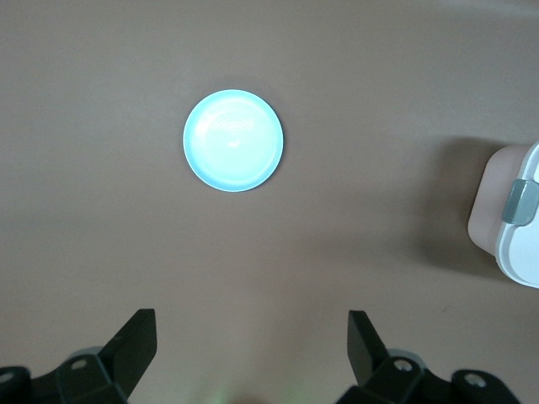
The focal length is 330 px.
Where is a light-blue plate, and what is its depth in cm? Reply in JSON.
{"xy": [233, 141], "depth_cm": 61.1}
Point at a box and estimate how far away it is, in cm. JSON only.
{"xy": [515, 220], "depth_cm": 46.4}
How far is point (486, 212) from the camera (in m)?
0.549
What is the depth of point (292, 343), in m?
0.681
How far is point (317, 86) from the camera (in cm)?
59.2
